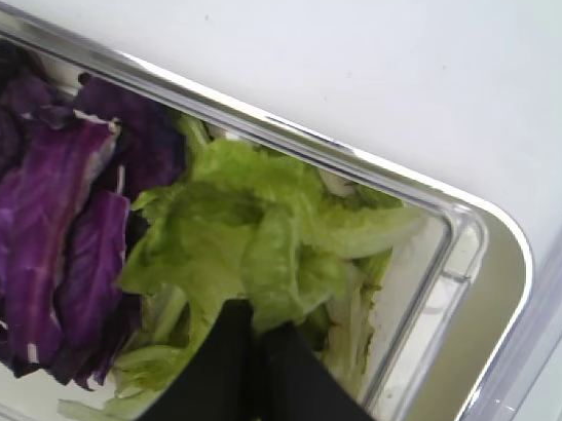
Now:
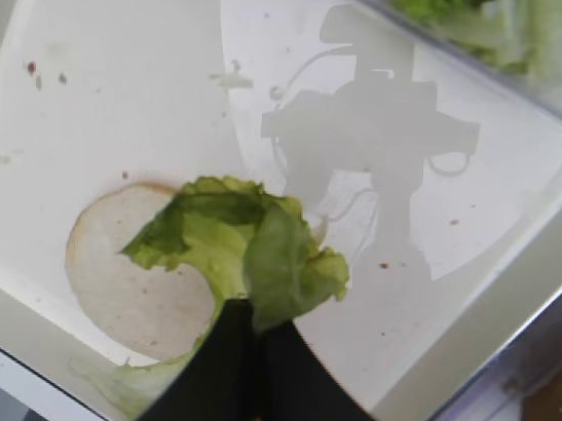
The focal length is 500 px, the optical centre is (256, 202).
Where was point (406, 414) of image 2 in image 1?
out of view
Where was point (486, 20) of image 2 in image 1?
out of view
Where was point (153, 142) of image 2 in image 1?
out of view
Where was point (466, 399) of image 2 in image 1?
out of view
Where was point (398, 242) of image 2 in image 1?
out of view
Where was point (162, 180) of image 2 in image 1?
out of view
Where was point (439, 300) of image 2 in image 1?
out of view
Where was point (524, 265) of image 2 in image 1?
out of view
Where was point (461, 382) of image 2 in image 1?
out of view
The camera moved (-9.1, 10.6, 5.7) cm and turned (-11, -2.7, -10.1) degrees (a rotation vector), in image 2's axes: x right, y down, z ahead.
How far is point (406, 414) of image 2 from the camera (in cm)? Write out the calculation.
In image 1: out of view, so can't triangulate
Estimated depth ≈ 22.7 cm
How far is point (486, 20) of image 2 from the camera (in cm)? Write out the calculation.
In image 1: out of view, so can't triangulate
Estimated depth ≈ 16.1 cm
